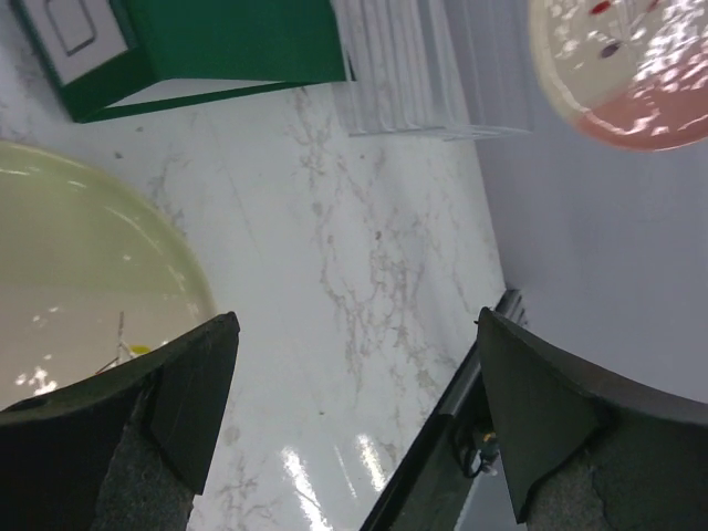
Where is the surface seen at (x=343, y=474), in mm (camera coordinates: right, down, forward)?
(-15, 183, 381)

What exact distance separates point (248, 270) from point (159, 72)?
0.503 feet

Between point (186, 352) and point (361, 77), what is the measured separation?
416mm

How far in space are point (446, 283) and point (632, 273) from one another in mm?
385

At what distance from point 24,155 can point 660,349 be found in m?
0.912

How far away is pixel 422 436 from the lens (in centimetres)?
50.3

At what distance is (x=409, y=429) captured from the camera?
0.480m

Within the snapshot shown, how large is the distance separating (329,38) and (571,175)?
51.6 cm

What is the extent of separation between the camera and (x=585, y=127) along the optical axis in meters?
0.296

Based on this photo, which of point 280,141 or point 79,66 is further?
point 280,141

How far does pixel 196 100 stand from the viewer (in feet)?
0.934

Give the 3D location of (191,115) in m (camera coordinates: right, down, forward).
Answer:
(-0.112, -0.100, 0.286)

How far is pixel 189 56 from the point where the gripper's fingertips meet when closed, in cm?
15.1

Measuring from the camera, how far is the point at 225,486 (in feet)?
0.930

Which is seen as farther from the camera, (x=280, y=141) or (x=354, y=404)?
(x=354, y=404)

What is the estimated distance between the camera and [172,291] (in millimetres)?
263

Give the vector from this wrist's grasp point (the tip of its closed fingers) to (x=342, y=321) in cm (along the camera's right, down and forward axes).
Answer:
(-1.5, 3.1, 24.9)

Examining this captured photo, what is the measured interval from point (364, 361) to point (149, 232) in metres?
0.240

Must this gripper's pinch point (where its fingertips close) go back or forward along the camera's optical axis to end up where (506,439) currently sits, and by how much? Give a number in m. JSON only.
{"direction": "back", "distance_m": 0.030}

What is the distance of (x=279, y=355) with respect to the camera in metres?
0.331

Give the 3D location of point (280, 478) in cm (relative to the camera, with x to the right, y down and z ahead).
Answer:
(-6.0, 15.8, 32.2)

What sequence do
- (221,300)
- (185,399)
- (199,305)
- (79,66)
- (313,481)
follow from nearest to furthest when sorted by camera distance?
(185,399) < (79,66) < (199,305) < (221,300) < (313,481)

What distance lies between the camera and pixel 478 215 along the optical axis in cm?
71.0

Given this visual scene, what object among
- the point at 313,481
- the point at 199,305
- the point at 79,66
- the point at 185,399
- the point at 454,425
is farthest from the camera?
the point at 454,425

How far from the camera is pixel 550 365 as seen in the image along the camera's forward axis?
9.3 cm

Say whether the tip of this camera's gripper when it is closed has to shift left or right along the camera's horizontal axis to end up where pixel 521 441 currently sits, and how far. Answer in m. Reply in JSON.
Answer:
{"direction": "right", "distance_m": 0.042}
